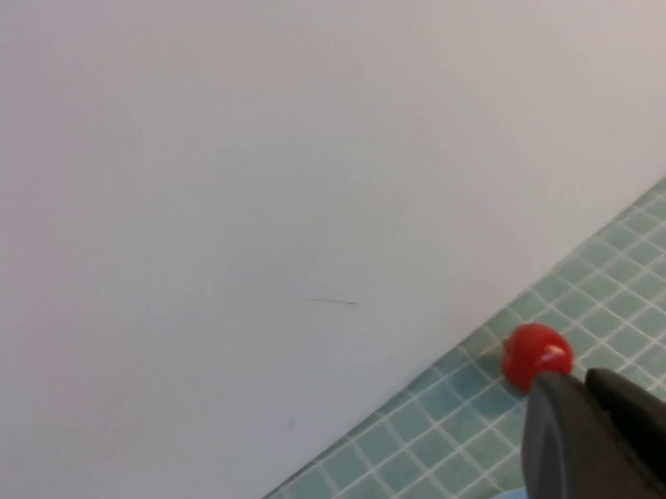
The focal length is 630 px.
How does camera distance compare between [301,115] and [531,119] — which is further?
[531,119]

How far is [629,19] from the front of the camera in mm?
686

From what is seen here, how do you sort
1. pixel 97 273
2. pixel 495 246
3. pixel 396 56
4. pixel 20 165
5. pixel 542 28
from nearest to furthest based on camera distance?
pixel 20 165 < pixel 97 273 < pixel 396 56 < pixel 542 28 < pixel 495 246

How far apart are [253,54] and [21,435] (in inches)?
11.96

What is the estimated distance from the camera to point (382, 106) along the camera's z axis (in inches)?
20.11

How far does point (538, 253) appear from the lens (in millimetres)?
806

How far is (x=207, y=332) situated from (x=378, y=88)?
0.24 metres

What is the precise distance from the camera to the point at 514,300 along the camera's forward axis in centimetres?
85.5

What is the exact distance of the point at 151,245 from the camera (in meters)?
0.43

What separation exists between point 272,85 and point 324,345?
274mm

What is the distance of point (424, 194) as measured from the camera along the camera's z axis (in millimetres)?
601

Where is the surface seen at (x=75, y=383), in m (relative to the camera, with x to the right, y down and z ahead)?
(-0.182, 0.089, 0.448)

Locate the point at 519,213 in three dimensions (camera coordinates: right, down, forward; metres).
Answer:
(0.212, -0.049, 0.732)

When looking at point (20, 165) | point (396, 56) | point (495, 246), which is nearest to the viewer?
point (20, 165)

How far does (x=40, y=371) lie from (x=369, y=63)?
320 mm

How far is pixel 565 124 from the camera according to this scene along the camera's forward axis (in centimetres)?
70.5

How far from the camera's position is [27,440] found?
0.45 metres

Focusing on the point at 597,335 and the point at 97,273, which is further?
the point at 597,335

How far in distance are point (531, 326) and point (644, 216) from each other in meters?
0.33

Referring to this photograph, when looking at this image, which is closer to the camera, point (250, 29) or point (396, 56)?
point (250, 29)

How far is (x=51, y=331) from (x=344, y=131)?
25.6cm

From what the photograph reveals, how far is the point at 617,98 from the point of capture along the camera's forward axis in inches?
29.55

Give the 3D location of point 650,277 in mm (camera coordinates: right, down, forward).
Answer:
(429, 29, 868)
